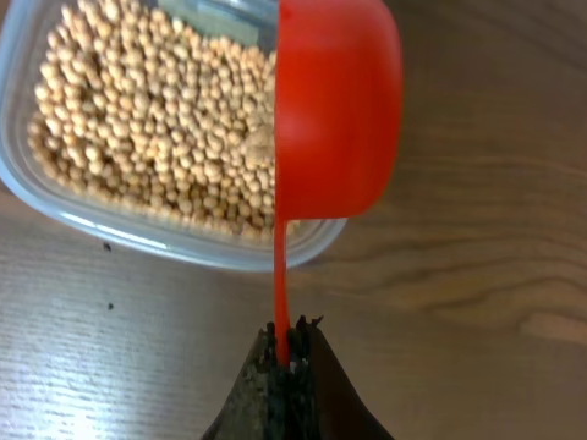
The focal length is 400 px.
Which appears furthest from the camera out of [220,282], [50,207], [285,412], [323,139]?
[220,282]

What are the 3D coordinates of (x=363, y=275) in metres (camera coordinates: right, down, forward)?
(0.047, 0.038, 0.271)

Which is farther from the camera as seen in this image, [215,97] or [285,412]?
[215,97]

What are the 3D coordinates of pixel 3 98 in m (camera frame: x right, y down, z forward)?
(-0.117, -0.049, 0.154)

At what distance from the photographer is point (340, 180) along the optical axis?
9.0cm

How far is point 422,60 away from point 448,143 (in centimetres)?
5.9

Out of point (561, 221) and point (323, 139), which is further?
point (561, 221)

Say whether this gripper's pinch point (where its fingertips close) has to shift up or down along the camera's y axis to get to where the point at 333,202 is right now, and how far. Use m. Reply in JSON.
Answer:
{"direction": "up", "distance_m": 0.038}

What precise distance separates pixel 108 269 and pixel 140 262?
0.063ft

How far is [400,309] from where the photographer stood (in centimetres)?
27.8

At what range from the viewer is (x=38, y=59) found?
0.164 m

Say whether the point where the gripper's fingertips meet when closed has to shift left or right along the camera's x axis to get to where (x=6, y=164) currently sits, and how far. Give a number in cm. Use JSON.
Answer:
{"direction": "left", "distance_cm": 11.2}

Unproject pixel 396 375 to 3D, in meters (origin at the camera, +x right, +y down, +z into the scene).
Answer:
(0.072, 0.109, 0.281)

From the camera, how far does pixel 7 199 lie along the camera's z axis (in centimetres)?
22.2

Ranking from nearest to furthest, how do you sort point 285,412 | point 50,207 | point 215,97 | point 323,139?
point 285,412, point 323,139, point 50,207, point 215,97

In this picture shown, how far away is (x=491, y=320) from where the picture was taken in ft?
0.964

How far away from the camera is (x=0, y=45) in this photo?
153mm

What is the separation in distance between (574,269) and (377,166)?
292 mm

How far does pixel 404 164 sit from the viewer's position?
0.892ft

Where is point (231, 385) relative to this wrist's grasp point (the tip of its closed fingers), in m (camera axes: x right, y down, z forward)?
(-0.036, 0.074, 0.162)

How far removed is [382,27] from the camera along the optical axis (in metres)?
0.090

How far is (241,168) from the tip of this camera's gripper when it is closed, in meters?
0.130

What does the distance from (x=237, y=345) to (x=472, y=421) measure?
0.185m

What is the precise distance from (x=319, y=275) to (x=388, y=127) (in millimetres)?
182

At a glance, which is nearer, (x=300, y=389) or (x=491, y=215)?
(x=300, y=389)

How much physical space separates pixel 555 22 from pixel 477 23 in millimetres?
63

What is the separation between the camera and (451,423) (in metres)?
0.293
